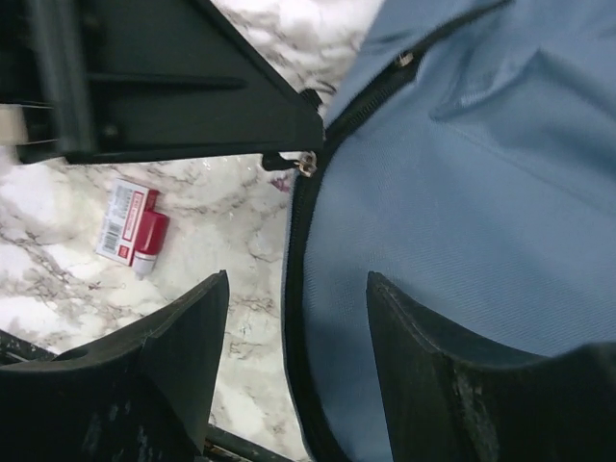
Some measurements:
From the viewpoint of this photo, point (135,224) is 316 millimetres away.
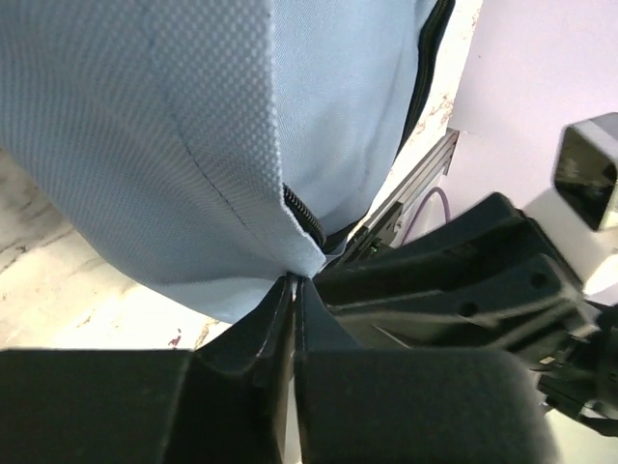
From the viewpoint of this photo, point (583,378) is 227 millimetres away.
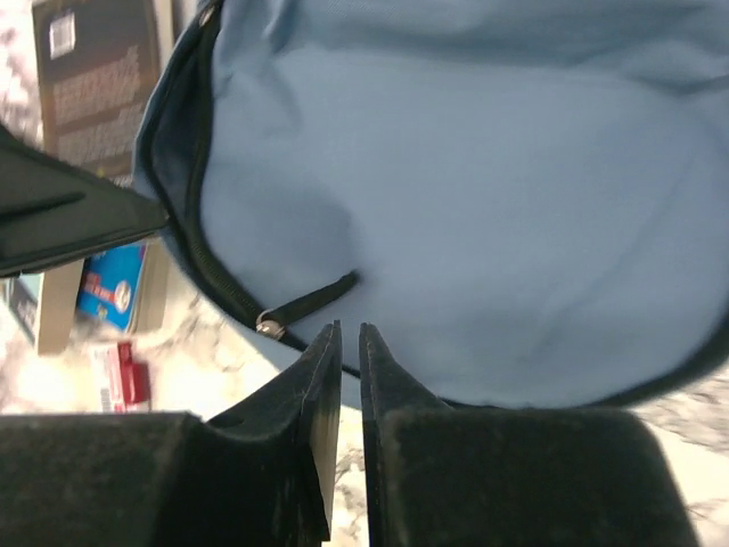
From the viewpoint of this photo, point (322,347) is 119 millimetres away.
